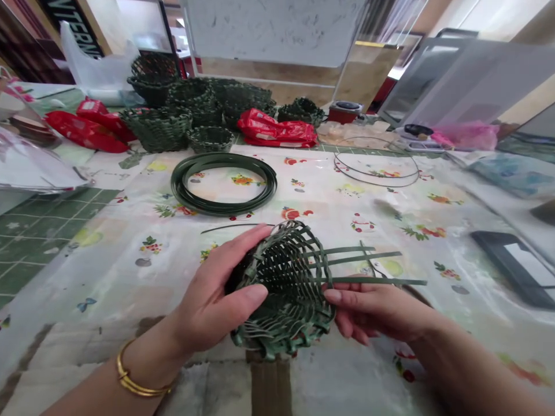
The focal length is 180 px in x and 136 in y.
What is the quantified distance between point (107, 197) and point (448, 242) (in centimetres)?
69.5

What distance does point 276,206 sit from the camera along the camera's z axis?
0.391 meters

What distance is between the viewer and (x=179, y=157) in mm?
475

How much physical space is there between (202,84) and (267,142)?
326mm

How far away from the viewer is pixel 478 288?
1.062ft

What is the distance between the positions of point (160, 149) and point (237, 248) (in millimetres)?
494

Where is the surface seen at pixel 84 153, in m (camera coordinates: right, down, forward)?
(-0.502, -0.186, 0.433)

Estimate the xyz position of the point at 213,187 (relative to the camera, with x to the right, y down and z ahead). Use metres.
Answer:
(-0.149, -0.063, 0.409)

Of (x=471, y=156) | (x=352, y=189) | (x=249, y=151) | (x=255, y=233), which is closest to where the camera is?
(x=255, y=233)

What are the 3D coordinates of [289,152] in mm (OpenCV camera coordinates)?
(35, -231, 575)

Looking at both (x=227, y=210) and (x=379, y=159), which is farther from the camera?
(x=379, y=159)

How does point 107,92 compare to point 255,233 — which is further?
point 107,92

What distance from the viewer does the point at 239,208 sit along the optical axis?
36.5 cm

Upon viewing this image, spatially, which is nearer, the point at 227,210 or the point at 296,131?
the point at 227,210

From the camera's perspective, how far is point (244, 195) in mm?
401

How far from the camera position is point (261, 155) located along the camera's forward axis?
538 millimetres

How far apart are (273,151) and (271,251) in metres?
0.437

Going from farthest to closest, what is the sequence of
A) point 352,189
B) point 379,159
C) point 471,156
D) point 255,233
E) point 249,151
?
point 471,156
point 379,159
point 249,151
point 352,189
point 255,233

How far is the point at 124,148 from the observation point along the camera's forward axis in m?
0.466

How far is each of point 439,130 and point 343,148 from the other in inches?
18.09

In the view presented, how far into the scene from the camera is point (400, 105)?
5.940 feet

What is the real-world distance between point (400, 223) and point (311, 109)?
589 mm

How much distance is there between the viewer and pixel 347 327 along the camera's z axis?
0.181m
